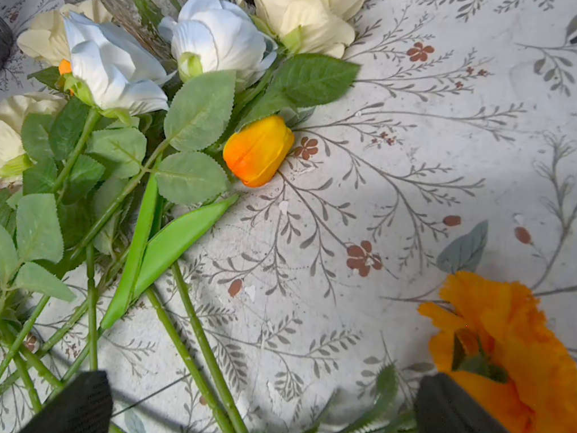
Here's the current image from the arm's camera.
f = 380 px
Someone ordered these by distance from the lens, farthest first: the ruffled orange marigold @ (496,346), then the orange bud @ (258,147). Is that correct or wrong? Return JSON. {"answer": "wrong"}
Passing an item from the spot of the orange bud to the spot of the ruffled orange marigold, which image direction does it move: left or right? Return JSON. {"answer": "right"}
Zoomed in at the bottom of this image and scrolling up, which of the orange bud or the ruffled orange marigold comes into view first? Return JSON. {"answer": "the ruffled orange marigold"}
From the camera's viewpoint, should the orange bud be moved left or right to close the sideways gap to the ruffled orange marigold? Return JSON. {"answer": "right"}
